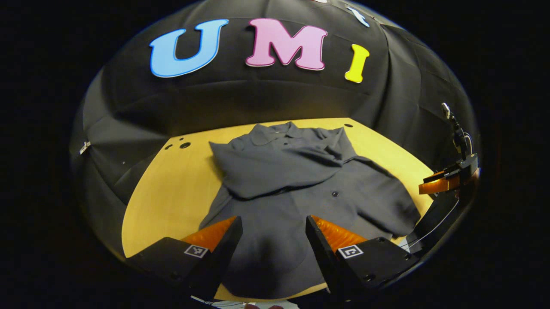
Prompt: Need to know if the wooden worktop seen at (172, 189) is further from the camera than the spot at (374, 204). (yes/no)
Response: Yes

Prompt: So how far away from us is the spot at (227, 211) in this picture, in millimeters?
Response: I'd estimate 227 millimeters.

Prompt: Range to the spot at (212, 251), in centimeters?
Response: About 6.3 centimeters from the camera.

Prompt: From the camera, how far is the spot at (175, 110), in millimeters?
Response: I'd say 457 millimeters.

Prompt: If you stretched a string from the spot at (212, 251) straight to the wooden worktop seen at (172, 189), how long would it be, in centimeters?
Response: I get 30.4 centimeters.

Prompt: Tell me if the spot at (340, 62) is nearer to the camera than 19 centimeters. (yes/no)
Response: No

